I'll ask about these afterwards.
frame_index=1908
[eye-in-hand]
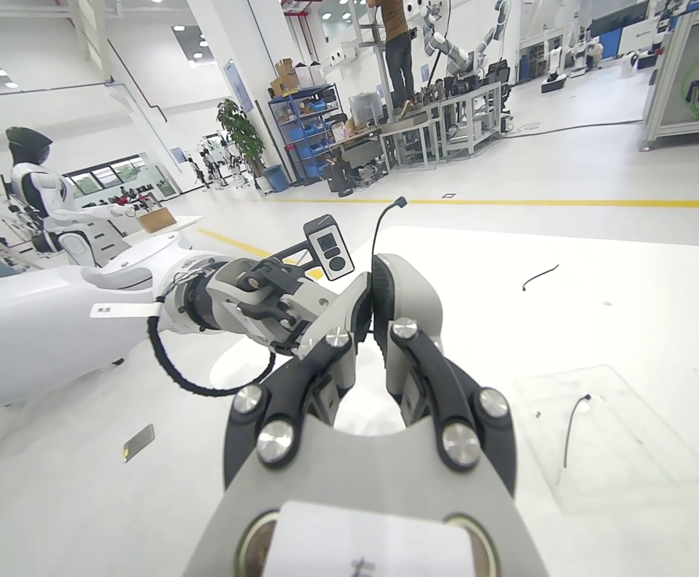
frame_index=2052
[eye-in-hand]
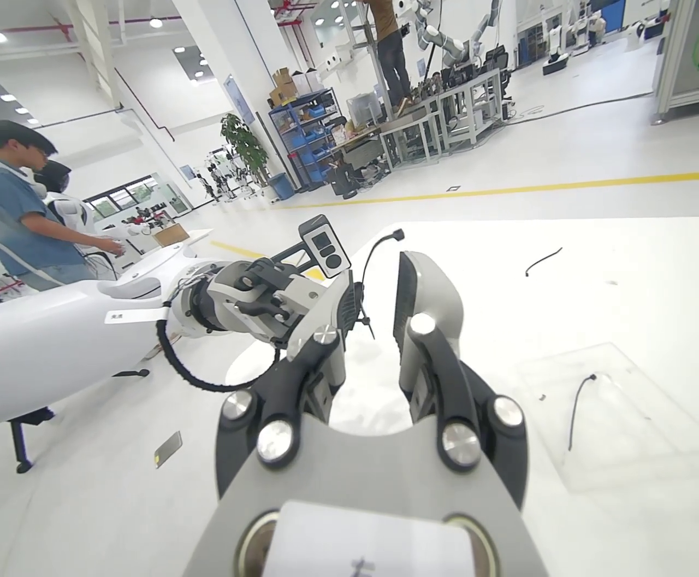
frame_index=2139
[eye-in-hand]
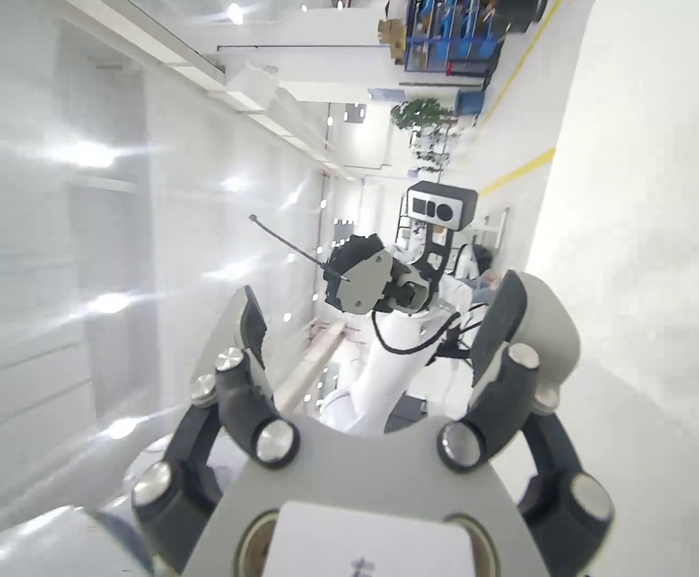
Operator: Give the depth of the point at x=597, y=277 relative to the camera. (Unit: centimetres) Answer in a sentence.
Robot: In this image, the depth of the point at x=597, y=277 is roughly 31 centimeters.
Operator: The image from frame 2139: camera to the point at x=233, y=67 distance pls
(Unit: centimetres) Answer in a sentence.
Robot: The camera sees the point at x=233, y=67 at a depth of 405 centimeters.
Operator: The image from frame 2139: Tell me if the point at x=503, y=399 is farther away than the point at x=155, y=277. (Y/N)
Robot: N
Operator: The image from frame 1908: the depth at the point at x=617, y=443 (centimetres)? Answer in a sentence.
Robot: In camera coordinates, the point at x=617, y=443 has a depth of 22 centimeters.
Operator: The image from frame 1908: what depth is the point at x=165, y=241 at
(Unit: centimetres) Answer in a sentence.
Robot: Seen from the camera, the point at x=165, y=241 lies at a depth of 24 centimeters.
